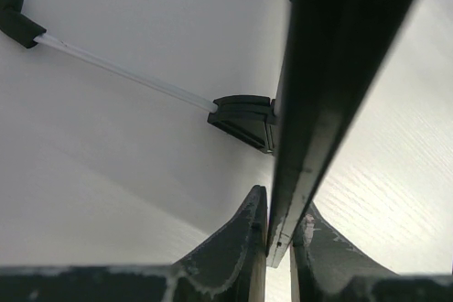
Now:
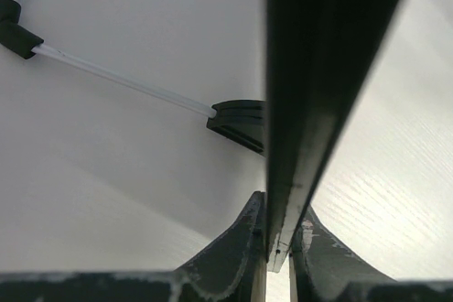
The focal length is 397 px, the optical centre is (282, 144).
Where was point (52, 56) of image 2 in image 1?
[55, 46]
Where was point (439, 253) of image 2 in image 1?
[436, 245]
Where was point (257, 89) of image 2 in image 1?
[258, 81]
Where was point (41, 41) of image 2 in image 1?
[44, 31]
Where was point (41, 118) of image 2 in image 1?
[44, 107]
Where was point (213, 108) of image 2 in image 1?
[215, 103]
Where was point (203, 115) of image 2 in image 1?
[204, 110]
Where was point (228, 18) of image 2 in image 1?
[229, 10]
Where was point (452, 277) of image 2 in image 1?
[449, 270]
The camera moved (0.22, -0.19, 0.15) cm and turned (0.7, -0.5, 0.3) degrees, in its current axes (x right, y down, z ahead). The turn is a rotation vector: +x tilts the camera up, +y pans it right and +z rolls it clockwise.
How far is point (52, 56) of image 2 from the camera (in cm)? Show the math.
Same point in image 1: (55, 46)
Lens distortion: small
With the camera's turn undone = (55, 46) rotated by (-0.7, 0.5, -0.3) degrees = (60, 53)
Shift in x = 60 - 52 = 8 px, too small to triangulate
Depth by eye ≈ 16.7 cm
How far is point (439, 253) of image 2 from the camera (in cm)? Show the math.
Same point in image 1: (436, 245)
Lens distortion: small
With the camera's turn undone = (436, 245) rotated by (-0.7, 0.5, -0.3) degrees = (441, 250)
Shift in y = 250 - 253 = -3 px, too small to triangulate
Depth by eye ≈ 31.3 cm
